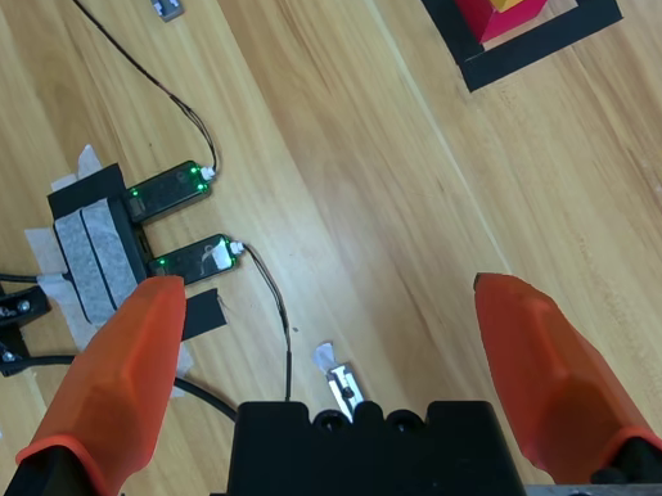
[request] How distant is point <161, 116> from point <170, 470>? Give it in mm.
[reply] 237 millimeters
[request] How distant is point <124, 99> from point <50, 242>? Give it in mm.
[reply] 110 millimeters
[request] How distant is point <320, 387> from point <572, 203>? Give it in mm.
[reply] 193 millimeters
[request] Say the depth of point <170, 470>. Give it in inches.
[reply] 12.7 inches
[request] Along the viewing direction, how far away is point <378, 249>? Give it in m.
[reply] 0.322 meters
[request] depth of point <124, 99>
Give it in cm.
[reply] 34.2 centimeters
